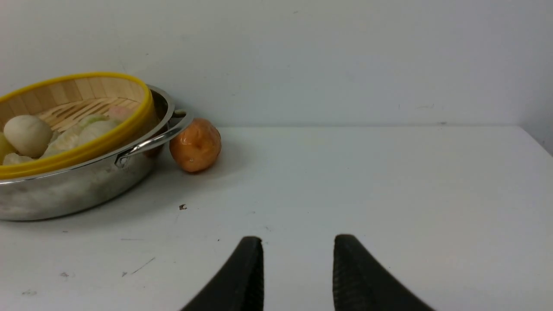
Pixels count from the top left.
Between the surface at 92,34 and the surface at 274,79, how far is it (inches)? 10.7 in
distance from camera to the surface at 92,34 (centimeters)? 57.2 cm.
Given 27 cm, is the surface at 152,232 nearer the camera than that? no
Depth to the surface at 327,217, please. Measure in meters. Maybe 0.413 m.
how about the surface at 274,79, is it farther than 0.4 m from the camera yes
